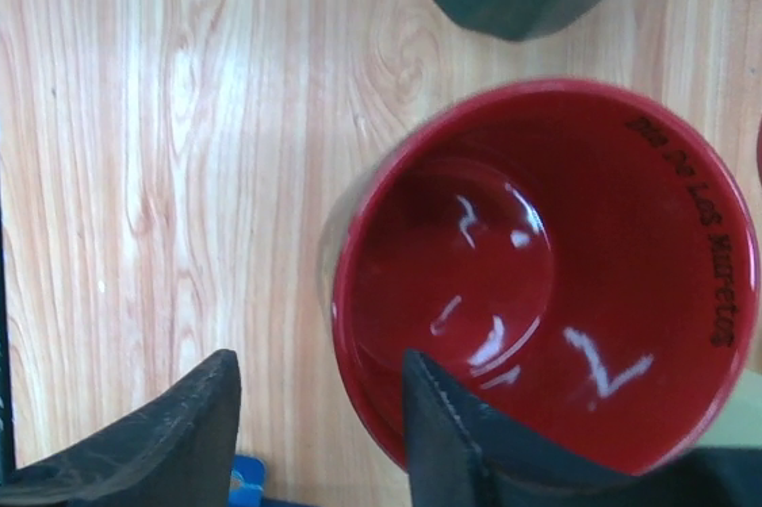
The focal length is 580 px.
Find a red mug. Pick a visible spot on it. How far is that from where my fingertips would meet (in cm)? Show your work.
Where the fingertips would meet: pixel (297, 370), depth ≈ 14.9 cm
Red mug: pixel (539, 242), depth ≈ 22.0 cm
Ahead = object depth - fingertip depth = 22.0 - 14.9 = 7.1 cm
Right of the fingertips ≈ 8.9 cm
Down from the fingertips ≈ -4.0 cm
Total distance = √(ahead² + right² + down²) = √(7.1² + 8.9² + (-4.0)²) = 12.1 cm
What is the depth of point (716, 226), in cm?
14.1
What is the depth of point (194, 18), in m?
0.229
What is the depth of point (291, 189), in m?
0.239
